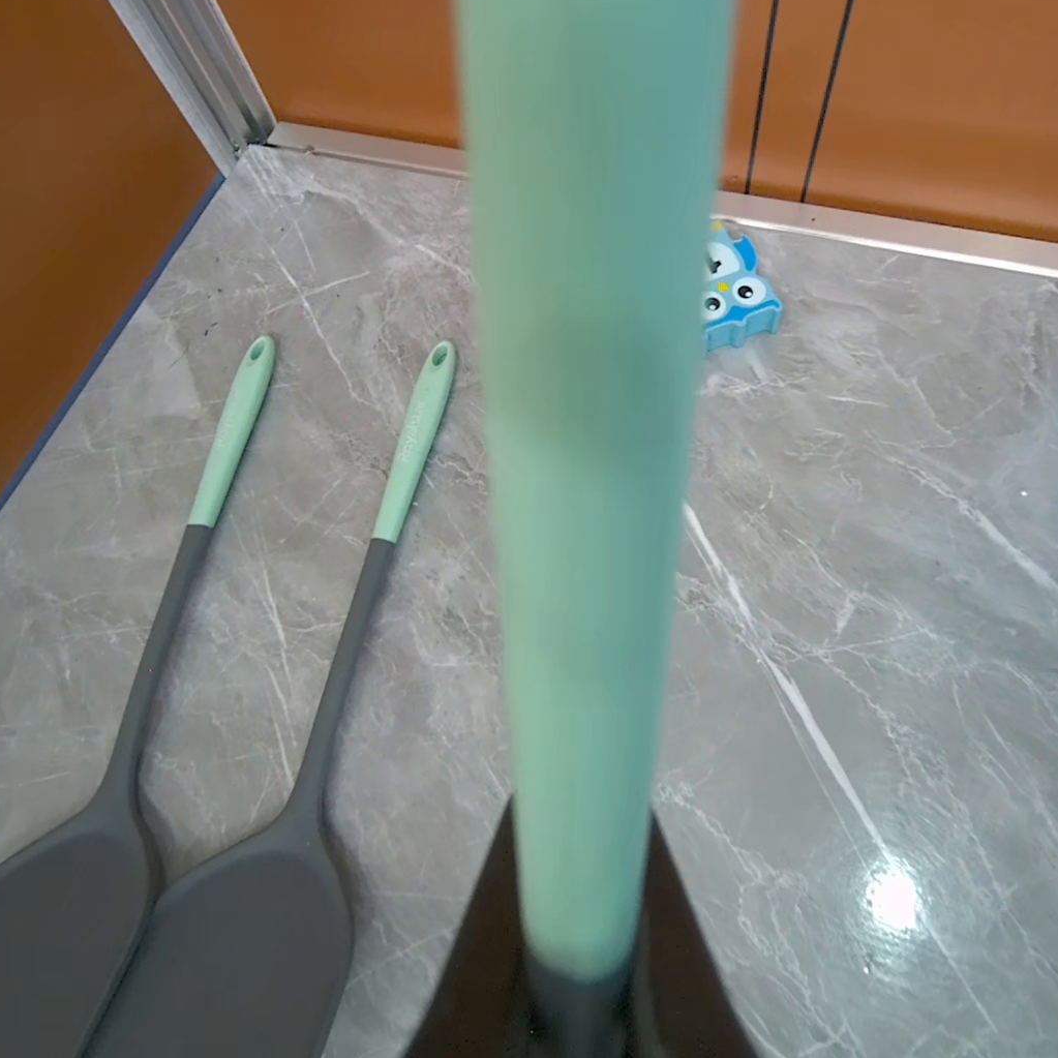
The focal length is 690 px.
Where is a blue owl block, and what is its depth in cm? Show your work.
Position in the image: (743, 307)
Edge pixels: (738, 238), (744, 341)
Span in pixels = sqrt((744 - 738)^2 + (341 - 238)^2) = 103 px
Physical span: about 5.8 cm
Distance = focal length * physical span / span in pixels = 690 * 5.8 / 103 = 38.9 cm
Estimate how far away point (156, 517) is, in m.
0.361
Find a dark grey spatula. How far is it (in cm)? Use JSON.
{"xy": [5, 985], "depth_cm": 25.6}
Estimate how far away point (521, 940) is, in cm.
6.8
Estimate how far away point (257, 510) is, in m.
0.359
